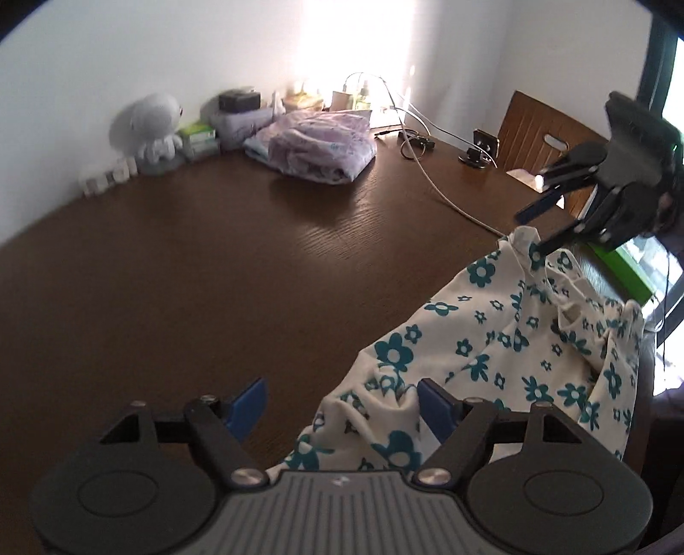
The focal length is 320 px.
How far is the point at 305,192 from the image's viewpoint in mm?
388

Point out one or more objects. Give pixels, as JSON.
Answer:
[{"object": "floral garment", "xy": [505, 342]}]

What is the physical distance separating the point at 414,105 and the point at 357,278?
80.0cm

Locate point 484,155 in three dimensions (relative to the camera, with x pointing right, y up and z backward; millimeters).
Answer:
(302, 323, -571)

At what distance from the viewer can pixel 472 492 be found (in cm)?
5.0

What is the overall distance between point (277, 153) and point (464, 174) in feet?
1.063

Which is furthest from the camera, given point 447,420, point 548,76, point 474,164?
point 548,76

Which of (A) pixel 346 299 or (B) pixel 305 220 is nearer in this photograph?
(A) pixel 346 299

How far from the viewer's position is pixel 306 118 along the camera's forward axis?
39.7 cm

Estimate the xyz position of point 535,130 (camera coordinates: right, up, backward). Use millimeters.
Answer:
(610, 557, -747)

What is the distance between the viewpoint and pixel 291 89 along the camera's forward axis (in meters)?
0.536

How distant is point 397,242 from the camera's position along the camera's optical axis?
0.331 metres

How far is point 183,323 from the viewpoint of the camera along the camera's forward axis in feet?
0.766

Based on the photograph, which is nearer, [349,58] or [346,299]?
[346,299]

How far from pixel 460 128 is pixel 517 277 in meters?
1.051

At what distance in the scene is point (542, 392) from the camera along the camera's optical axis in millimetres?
215

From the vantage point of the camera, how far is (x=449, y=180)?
0.468 metres

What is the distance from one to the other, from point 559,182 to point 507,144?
0.771 metres
